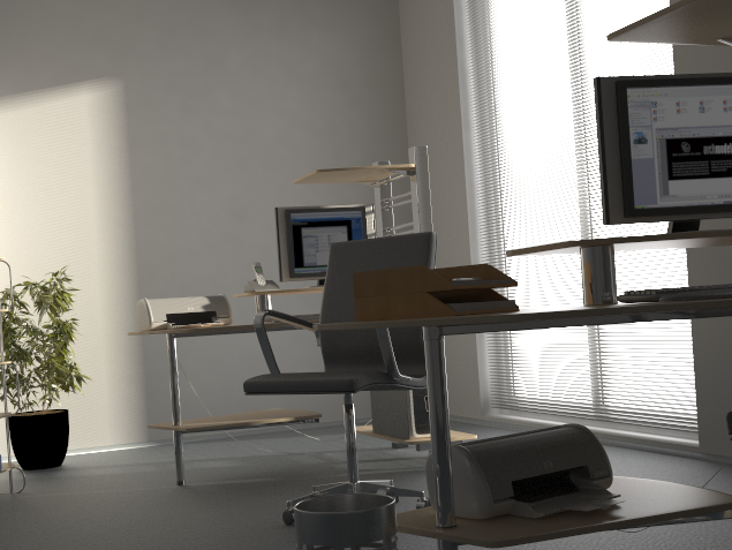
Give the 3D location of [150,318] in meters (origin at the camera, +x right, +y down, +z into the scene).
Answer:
(-1.03, 0.21, 4.84)

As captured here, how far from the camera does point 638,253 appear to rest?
5204 millimetres

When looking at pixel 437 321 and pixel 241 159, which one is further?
pixel 241 159

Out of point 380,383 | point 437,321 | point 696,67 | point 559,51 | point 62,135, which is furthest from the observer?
point 62,135

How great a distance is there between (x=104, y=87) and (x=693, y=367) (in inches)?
155

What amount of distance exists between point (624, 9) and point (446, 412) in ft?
11.9

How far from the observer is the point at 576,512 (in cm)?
225

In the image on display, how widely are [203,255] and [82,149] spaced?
3.28 feet

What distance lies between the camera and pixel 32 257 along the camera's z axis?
621cm

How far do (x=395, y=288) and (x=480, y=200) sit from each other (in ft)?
13.8

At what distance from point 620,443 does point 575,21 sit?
221 centimetres

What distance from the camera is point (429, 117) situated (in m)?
6.89

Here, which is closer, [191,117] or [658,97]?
[658,97]

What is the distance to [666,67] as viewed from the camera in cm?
480

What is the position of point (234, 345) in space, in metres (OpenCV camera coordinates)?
(-0.86, 0.46, 6.65)

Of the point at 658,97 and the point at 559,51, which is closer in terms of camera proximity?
the point at 658,97

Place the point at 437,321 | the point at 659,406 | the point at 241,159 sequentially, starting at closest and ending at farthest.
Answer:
the point at 437,321, the point at 659,406, the point at 241,159

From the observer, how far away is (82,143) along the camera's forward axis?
6361 millimetres

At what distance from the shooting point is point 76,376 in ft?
19.1

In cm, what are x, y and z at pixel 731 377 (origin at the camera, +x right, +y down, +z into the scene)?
(155, 44, 436)

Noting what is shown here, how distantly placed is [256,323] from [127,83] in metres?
3.20

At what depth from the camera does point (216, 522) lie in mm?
3798

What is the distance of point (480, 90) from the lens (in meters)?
6.53
